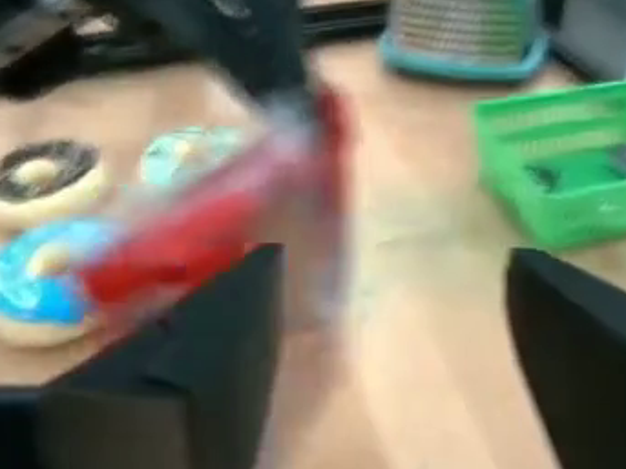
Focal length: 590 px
Input: Distance between end-effector fingertips and the blurred red bag @ column 205, row 229 (centimeters)?
Output: That's about 4.7cm.
